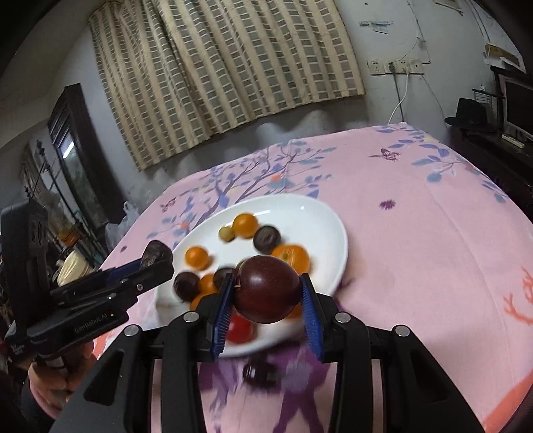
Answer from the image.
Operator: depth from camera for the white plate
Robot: roughly 277 mm
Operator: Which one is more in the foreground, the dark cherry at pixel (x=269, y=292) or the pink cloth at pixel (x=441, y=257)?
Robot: the dark cherry
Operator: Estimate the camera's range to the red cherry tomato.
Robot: roughly 159 mm
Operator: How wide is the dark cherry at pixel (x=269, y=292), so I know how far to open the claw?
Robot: roughly 35 mm
